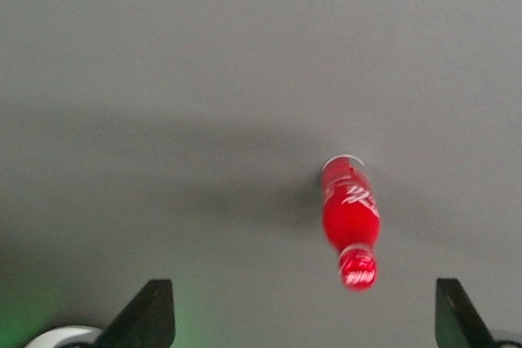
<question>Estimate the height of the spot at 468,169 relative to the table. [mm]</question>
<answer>0 mm</answer>
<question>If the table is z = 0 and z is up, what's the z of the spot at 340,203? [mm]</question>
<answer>130 mm</answer>
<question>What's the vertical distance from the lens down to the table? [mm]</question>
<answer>468 mm</answer>
